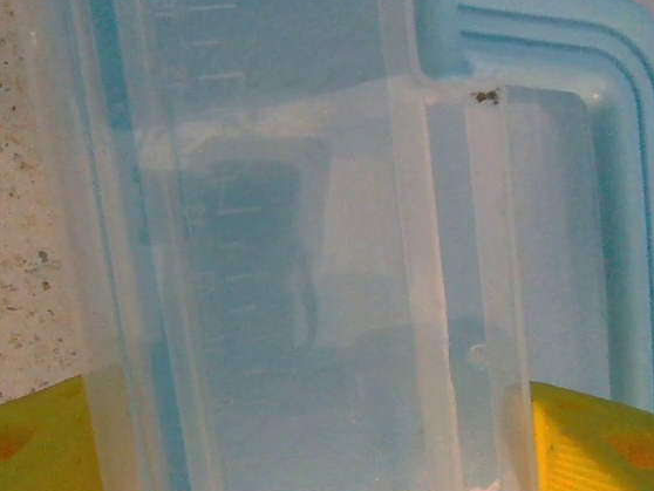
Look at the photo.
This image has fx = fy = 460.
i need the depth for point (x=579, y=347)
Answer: approximately 25.1 centimetres
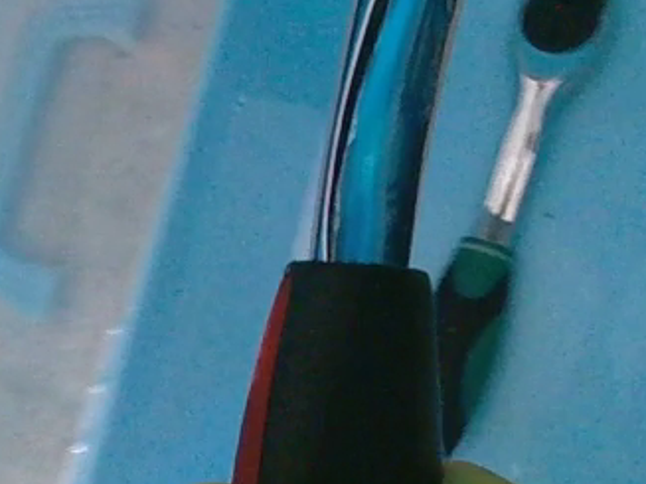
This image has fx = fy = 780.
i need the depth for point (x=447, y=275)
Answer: approximately 22.5 centimetres
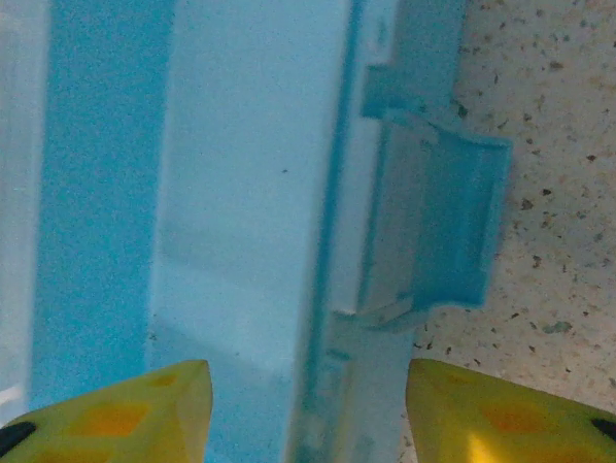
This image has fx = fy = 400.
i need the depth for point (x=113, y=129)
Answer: approximately 17.7 centimetres
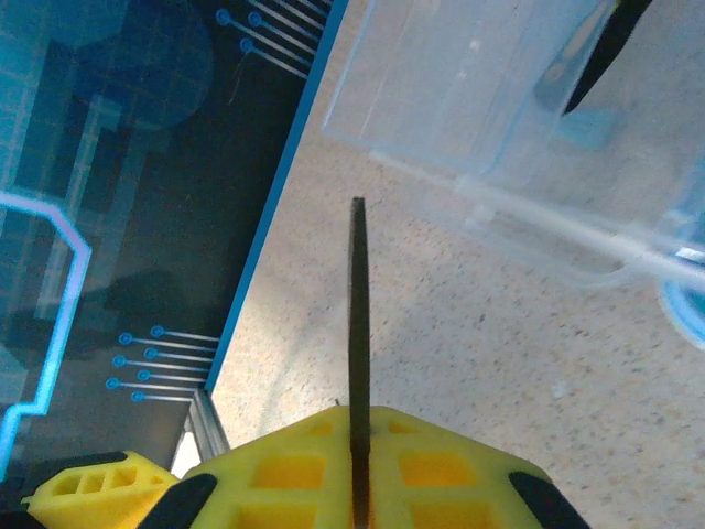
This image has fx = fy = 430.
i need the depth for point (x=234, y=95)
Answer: approximately 59.6 centimetres
